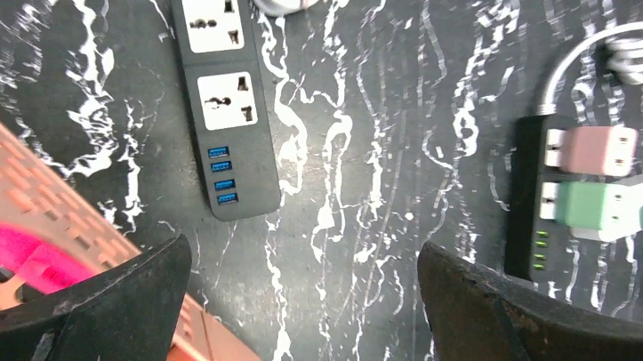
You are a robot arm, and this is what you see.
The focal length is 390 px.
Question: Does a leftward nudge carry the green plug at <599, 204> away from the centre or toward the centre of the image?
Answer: toward the centre

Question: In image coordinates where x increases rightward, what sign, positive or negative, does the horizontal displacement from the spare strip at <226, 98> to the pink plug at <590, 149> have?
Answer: positive

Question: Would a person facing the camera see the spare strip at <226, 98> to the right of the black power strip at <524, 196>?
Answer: yes

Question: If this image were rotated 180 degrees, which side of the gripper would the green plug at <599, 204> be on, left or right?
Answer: left

